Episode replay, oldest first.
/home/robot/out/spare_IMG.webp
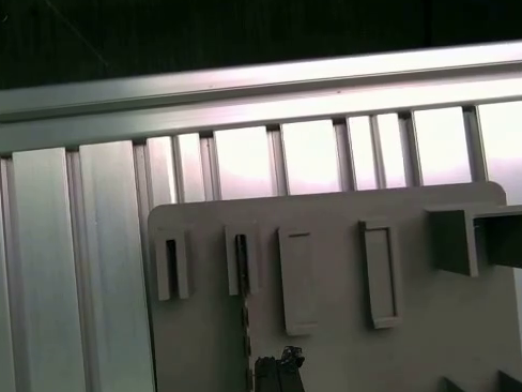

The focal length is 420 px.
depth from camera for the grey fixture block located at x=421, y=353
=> 24.1 centimeters
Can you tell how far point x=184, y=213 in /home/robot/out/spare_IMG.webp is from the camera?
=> 23.9 centimeters
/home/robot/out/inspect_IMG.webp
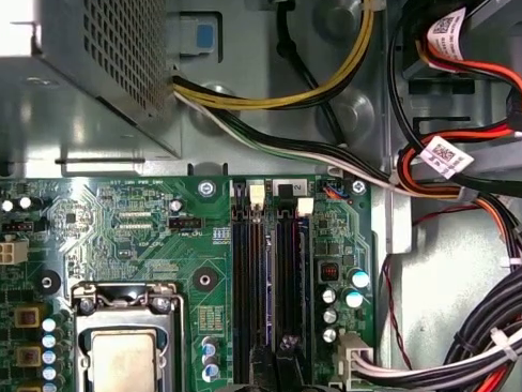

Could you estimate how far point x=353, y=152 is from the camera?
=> 21.3 centimeters
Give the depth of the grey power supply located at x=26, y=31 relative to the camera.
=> 6.0 centimeters
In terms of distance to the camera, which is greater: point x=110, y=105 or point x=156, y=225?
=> Point x=156, y=225
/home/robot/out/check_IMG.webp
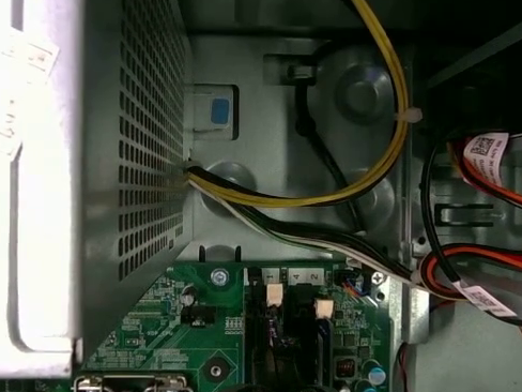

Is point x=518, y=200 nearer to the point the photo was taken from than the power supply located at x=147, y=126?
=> No
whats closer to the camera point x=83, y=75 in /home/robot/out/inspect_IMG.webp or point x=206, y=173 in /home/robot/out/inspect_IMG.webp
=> Point x=83, y=75 in /home/robot/out/inspect_IMG.webp
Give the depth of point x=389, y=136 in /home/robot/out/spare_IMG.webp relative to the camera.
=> 25.4 centimeters
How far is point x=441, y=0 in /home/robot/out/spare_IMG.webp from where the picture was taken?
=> 108.6 centimeters
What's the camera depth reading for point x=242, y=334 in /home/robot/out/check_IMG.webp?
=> 19.5 centimeters
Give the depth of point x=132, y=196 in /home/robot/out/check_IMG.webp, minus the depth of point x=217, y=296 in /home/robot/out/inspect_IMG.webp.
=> -12.0 centimeters
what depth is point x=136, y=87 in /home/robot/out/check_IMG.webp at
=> 8.4 centimeters
